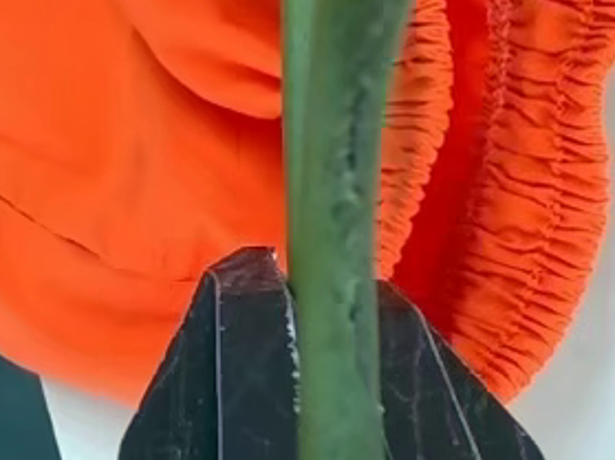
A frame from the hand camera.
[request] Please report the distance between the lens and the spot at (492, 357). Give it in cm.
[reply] It's 14.0 centimeters away.
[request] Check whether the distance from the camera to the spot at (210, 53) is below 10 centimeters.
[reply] No
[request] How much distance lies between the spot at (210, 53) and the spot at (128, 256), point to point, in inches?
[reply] Around 1.6 inches.
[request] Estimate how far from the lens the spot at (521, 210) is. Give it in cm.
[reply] It's about 14.0 centimeters away.
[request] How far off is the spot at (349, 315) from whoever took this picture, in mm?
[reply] Depth: 67 millimeters.
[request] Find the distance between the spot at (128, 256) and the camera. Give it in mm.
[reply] 156 millimeters from the camera.
